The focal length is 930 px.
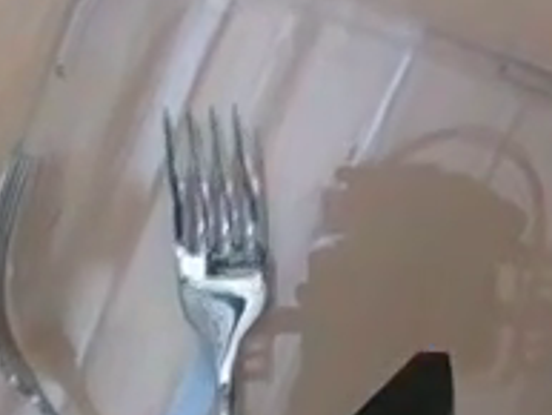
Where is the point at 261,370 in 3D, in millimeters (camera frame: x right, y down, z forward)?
(-3, 40, 230)

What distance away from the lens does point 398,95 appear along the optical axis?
227mm

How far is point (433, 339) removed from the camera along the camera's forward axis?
22.6cm

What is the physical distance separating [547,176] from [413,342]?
0.053 meters

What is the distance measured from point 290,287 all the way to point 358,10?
0.070 metres

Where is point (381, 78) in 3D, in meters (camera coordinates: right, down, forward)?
(0.027, -0.032, 0.227)

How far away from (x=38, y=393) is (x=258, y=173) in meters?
0.076

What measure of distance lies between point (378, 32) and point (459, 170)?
1.53 inches

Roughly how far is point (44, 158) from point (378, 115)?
82mm

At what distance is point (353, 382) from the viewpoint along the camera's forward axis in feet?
0.748

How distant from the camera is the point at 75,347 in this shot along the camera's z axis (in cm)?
23.6

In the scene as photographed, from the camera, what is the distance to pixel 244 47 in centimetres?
23.1

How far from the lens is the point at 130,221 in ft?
0.768

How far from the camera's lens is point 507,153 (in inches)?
8.80

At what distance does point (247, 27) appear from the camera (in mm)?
231

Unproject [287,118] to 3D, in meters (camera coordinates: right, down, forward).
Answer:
(0.004, -0.022, 0.230)

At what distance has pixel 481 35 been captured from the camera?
224 millimetres

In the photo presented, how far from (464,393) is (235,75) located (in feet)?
0.316
